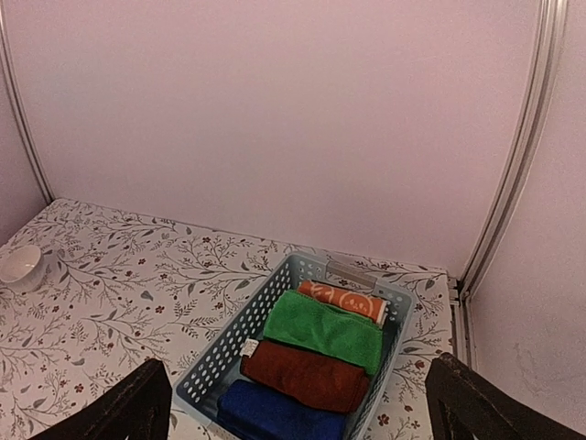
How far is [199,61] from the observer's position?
462mm

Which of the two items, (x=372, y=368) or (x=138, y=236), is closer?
(x=372, y=368)

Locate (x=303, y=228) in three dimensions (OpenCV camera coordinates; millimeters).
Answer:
(17, 21, 605)

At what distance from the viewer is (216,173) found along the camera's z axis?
0.586 metres

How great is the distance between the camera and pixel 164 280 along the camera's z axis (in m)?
0.546

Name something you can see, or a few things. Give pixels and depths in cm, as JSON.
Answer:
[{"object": "royal blue towel", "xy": [275, 414], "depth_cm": 30.5}, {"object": "dark brick-red towel", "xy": [310, 377], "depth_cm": 34.2}, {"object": "orange patterned cloth", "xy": [343, 302], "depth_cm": 43.1}, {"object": "bright green cloth", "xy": [326, 330], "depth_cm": 38.6}, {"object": "light blue basket", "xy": [221, 354], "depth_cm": 37.2}]

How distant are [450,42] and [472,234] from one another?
13.01 inches

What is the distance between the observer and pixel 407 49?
37.0 centimetres

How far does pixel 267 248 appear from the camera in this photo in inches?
24.43

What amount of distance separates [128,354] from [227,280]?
0.729ft

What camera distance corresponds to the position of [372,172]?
49.8 cm

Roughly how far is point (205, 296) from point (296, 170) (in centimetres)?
27.0

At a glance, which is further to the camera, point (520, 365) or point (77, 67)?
point (77, 67)

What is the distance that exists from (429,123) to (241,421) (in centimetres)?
47.1

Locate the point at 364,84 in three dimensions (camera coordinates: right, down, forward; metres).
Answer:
(0.102, -0.193, 0.419)

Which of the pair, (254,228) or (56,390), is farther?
(254,228)

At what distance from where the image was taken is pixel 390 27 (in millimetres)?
360

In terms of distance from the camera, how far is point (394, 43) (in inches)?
14.62
